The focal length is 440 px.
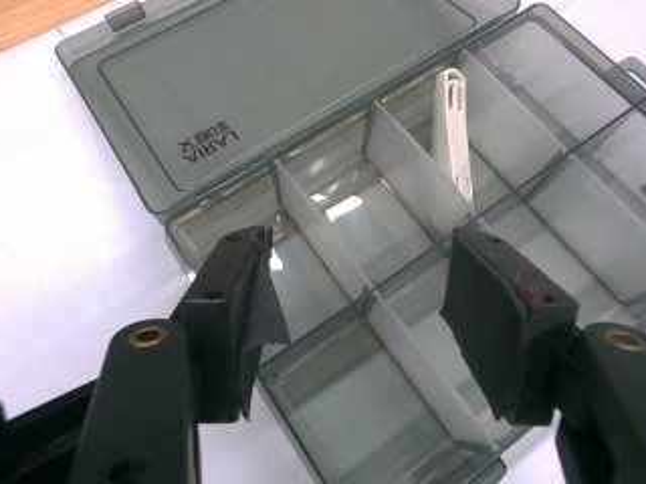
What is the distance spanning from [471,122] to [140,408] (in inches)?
7.86

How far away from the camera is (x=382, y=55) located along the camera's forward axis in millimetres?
241

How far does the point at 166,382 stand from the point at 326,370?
12.8 cm

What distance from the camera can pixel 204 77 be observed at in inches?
9.19

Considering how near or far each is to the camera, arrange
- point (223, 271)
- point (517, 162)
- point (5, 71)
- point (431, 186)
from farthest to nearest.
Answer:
point (5, 71)
point (517, 162)
point (431, 186)
point (223, 271)

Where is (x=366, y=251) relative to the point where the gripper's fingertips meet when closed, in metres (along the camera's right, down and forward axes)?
(0.012, -0.003, 0.087)

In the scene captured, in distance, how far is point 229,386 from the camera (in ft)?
0.252

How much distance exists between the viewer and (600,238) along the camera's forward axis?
0.183m

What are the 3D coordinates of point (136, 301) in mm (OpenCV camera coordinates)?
(-82, 26, 191)

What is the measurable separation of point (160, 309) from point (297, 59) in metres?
0.150

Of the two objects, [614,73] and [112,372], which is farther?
[614,73]

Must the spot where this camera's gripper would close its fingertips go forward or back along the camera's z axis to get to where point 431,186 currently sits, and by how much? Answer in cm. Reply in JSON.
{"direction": "forward", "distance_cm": 6.6}

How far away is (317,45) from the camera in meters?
0.243

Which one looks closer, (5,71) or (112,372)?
(112,372)

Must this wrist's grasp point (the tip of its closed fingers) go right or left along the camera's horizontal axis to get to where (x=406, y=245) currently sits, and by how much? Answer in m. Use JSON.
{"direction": "right", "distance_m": 0.031}

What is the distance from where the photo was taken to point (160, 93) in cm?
22.9

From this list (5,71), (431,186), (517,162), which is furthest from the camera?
(5,71)

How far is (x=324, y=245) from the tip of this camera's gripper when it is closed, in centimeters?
6.9

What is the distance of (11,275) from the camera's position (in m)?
0.194

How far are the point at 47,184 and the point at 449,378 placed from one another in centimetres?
20.7

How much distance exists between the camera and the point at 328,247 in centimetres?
17.7

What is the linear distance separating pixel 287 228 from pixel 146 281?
67 mm

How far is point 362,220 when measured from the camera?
20.6 cm

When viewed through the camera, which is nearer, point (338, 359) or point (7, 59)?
point (338, 359)

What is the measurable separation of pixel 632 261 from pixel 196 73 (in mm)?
223

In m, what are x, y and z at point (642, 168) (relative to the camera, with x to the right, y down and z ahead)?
(0.147, -0.034, 0.203)

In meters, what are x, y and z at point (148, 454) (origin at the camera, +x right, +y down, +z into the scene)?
(-0.020, 0.024, 0.049)
